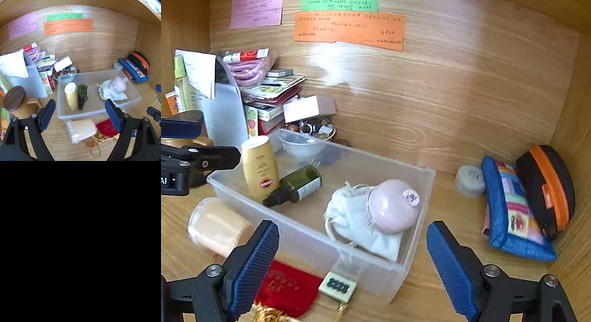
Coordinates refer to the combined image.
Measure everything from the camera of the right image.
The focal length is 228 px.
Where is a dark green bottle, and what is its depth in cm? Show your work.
Location: (298, 187)
Edges: (283, 176), (299, 201)
Apparent size = √((299 − 283)² + (201 − 176)²) = 30 px
Real size ≈ 4.0 cm
Depth = focal length × real size ÷ apparent size = 228 × 4.0 ÷ 30 = 30.4 cm
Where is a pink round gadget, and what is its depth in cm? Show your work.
Location: (394, 207)
Edges: (389, 179), (398, 232)
Apparent size = √((398 − 389)² + (232 − 179)²) = 54 px
Real size ≈ 6.1 cm
Depth = focal length × real size ÷ apparent size = 228 × 6.1 ÷ 54 = 25.8 cm
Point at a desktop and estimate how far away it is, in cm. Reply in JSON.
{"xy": [447, 308], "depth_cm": 20.2}
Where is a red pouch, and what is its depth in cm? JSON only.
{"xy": [287, 288], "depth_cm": 20.0}
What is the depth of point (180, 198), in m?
0.302
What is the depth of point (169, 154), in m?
0.108
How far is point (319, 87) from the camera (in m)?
0.418
